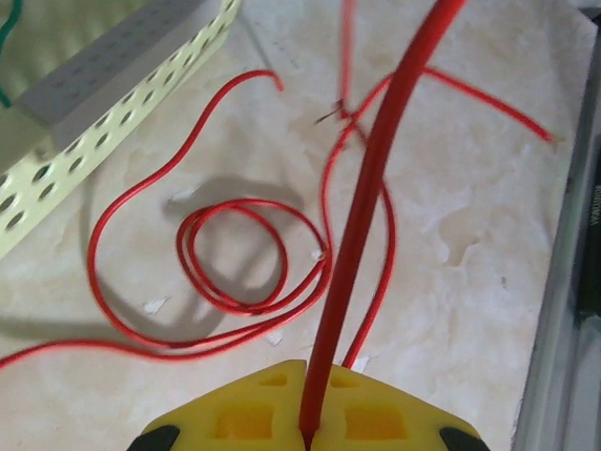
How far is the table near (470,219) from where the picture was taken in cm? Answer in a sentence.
I'd say 26cm.

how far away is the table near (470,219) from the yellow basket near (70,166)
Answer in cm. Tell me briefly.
22cm or so.

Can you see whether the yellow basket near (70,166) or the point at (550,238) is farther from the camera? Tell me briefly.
Farther: the point at (550,238)

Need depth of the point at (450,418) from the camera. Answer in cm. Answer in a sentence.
Its depth is about 7cm.

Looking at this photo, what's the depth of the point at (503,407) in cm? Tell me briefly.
Approximately 22cm.

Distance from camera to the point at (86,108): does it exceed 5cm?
yep

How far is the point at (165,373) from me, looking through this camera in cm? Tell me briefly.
Depth: 17cm.

